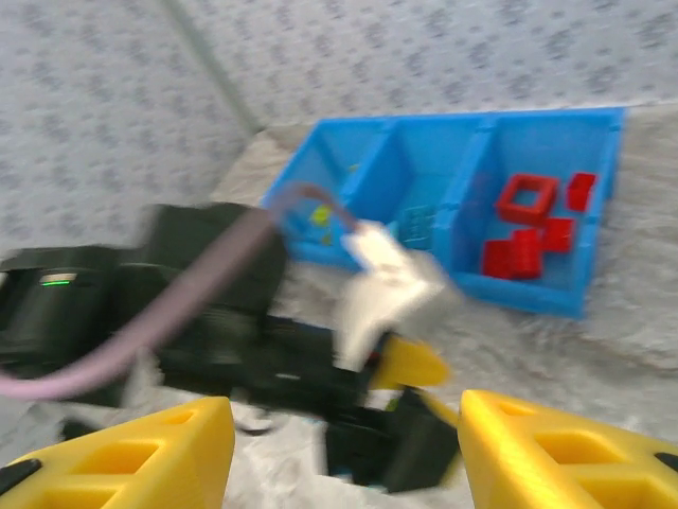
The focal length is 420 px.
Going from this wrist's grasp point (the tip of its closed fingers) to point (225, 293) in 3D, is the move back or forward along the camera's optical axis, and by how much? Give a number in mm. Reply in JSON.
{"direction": "forward", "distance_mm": 82}

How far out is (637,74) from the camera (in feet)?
1.94

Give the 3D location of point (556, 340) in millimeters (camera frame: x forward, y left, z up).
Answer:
(455, -239, -95)

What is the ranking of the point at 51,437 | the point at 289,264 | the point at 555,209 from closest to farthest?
the point at 289,264
the point at 555,209
the point at 51,437

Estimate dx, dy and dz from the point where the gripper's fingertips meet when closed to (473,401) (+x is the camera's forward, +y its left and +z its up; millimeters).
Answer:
(-9, -26, 5)

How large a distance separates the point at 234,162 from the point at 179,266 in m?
0.88

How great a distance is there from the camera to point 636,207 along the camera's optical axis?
1.675 ft

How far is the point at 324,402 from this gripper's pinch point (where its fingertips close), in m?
0.16

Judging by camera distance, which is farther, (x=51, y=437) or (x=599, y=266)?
(x=51, y=437)

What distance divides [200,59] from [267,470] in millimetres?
861

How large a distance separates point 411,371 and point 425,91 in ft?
2.02

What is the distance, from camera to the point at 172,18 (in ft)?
2.84

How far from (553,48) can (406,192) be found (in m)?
0.30

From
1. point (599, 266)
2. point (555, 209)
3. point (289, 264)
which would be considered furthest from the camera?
point (555, 209)

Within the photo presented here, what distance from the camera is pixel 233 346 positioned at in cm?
20.0

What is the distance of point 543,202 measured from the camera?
53.0 centimetres

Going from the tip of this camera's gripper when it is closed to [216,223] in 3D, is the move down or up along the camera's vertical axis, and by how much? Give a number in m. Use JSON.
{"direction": "up", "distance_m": 0.050}

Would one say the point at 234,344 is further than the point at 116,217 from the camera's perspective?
No

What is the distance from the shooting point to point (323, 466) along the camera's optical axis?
23.4 cm

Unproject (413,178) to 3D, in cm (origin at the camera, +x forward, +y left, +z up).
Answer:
(69.5, -12.3, 12.8)

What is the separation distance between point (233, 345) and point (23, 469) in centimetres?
13.7

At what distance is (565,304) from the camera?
0.42 m

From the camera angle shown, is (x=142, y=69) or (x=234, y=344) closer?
(x=234, y=344)

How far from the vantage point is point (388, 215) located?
653 millimetres

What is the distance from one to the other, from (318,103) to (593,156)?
0.59 meters

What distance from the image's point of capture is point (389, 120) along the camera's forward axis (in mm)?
636

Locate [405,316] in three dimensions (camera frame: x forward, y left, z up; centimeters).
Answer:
(22.9, -3.6, -3.4)
